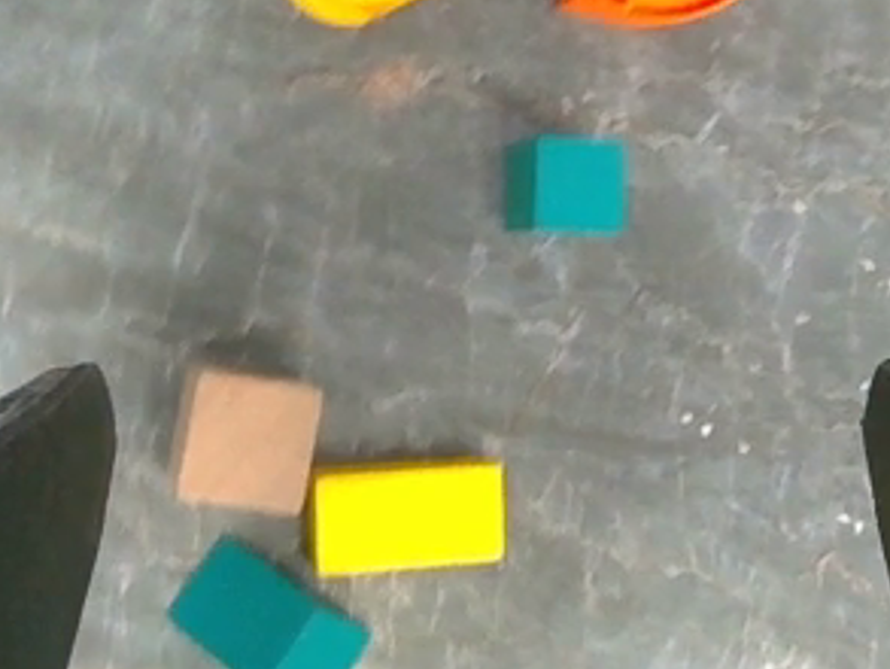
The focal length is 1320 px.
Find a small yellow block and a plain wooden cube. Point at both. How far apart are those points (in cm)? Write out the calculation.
Small yellow block: at (405, 518), depth ≈ 33.9 cm
Plain wooden cube: at (244, 421), depth ≈ 31.0 cm
Difference in the image plane ≈ 4.6 cm
Depth difference = 33.9 − 31.0 = 2.9 cm
Straight-line distance = √(difference in the image plane² + depth difference²) = √(4.6² + 2.9²) = 5.4 cm
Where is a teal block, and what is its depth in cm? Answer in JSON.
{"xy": [280, 640], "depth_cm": 32.0}
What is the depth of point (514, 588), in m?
0.362
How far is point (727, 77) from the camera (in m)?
0.388
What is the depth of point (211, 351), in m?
0.336
